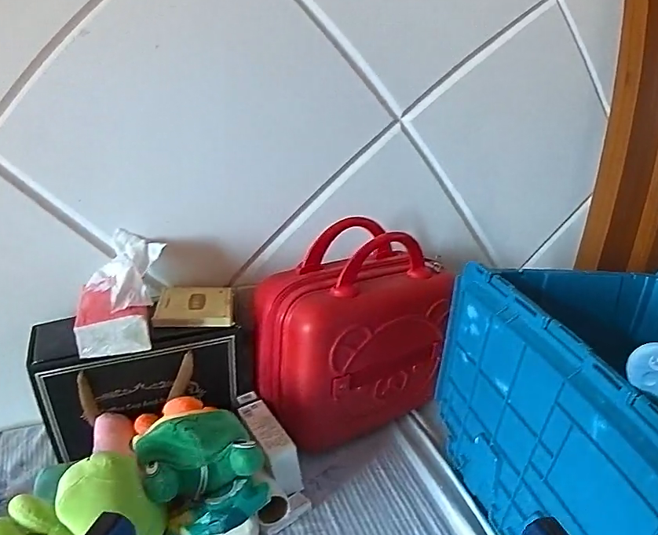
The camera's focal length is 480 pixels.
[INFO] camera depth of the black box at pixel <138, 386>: 55.4 centimeters
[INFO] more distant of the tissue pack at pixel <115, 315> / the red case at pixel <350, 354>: the red case
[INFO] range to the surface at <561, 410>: 35.8 centimeters
